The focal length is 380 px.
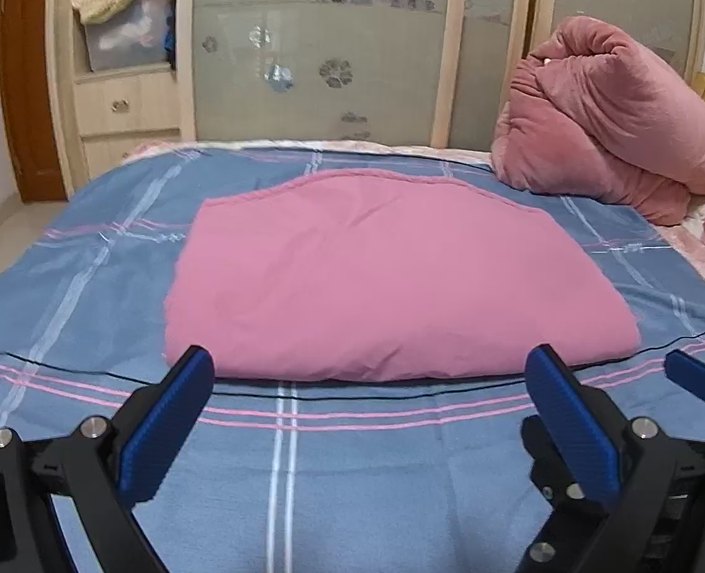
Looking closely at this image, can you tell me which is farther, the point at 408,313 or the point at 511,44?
the point at 511,44

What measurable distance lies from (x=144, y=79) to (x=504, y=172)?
1.092 metres

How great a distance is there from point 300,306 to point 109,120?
1.141m

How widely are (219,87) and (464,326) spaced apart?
970 mm

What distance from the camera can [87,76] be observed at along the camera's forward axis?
0.902m

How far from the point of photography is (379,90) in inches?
38.85

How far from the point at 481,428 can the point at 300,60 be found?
3.250 feet

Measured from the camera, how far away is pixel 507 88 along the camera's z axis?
39.74 inches

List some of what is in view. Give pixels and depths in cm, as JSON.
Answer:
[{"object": "blue plaid sheet", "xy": [58, 316], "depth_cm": 38.3}, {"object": "bundled pink quilt", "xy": [610, 136], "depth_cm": 65.5}, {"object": "large pink cloth", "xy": [386, 279], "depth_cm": 38.1}]

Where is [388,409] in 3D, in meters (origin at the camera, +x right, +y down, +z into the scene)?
(0.033, 0.117, 0.351)

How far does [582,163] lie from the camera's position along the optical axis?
0.729 metres

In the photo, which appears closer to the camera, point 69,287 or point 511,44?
point 69,287

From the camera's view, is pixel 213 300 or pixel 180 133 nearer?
pixel 213 300

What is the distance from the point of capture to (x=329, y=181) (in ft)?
1.729

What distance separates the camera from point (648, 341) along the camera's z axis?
42.3 cm

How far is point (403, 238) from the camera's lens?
42.7 centimetres

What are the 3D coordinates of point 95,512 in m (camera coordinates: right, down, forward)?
(-0.044, 0.040, 0.046)

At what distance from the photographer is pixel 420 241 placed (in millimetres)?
425
